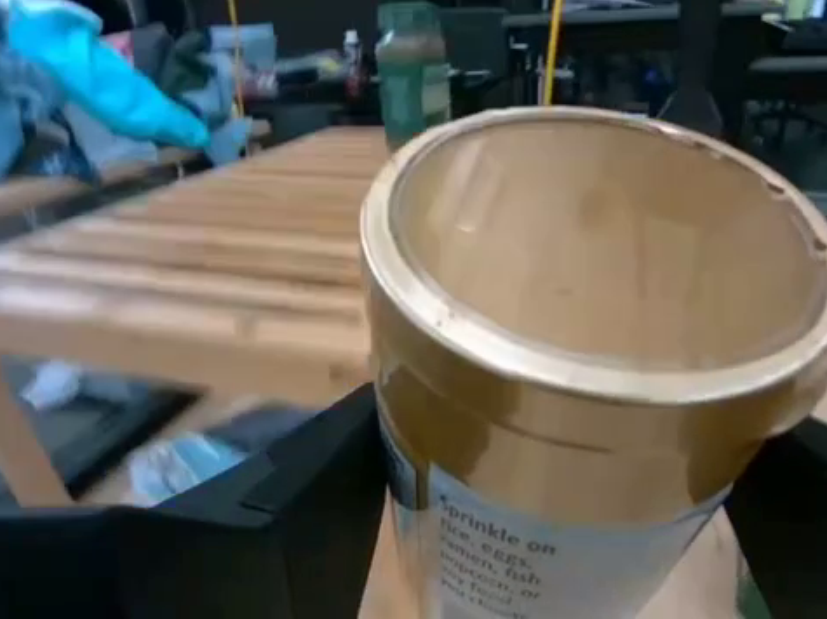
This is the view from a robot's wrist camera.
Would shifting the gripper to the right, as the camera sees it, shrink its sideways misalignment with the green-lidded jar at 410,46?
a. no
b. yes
a.
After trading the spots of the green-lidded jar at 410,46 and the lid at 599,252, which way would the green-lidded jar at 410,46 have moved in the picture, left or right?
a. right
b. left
a.
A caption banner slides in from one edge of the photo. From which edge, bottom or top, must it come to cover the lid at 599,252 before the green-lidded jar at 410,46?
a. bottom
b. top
a.
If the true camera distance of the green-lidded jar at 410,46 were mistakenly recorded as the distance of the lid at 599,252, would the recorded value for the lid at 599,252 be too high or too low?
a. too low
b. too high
b.
